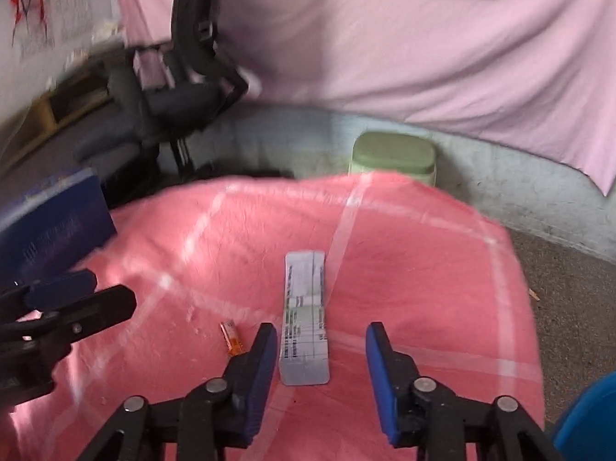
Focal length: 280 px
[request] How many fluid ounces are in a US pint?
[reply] 16 US fluid ounces
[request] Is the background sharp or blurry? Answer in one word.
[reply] Blurry
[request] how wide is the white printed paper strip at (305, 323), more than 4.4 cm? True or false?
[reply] False
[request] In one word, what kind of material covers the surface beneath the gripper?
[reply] Cloth
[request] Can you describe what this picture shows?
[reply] A black two-fingered gripper reaches toward a narrow whitish rectangular object on a cloth-covered surface, with a small orange item beside it and a black chair in the background.
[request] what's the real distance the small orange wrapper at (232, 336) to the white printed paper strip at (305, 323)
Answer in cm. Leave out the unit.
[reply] 3.9
